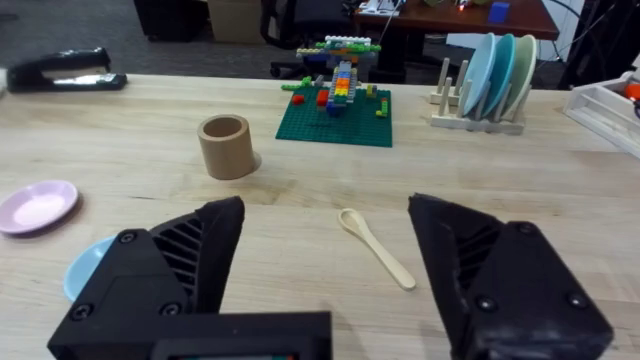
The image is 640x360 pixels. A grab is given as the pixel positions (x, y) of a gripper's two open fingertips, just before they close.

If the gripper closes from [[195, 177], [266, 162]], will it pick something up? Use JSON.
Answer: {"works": false, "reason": "slips"}

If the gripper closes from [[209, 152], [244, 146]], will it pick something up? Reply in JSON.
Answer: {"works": false, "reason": "too_narrow"}

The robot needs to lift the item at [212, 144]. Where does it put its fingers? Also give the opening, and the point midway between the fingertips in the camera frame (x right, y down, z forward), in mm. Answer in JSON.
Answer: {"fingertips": [[193, 154], [259, 142]], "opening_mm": 79, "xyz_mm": [-117, -32, 442]}

